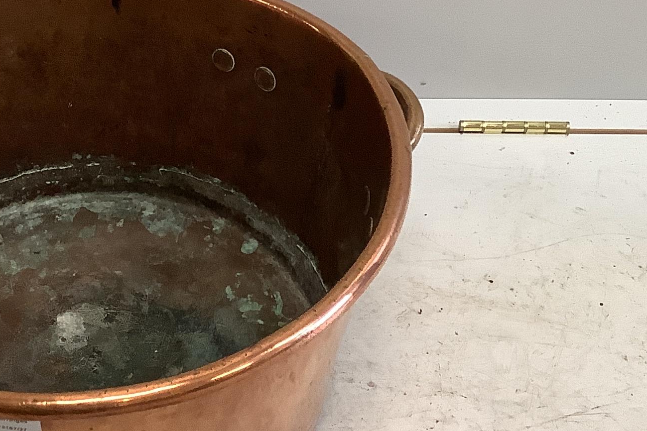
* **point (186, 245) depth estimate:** 90.5 cm
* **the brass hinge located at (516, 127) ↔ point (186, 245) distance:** 25.6 cm
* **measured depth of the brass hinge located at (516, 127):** 96.9 cm
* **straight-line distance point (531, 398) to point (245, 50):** 26.7 cm
